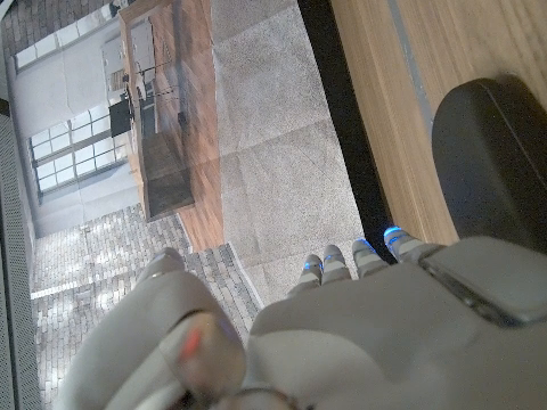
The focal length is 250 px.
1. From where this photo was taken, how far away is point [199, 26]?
58 centimetres
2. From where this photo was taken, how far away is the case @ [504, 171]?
13 centimetres
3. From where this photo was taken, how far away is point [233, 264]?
50 centimetres
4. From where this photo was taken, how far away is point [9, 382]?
95 centimetres
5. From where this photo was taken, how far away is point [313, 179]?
48 centimetres
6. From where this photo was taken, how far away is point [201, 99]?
56 centimetres
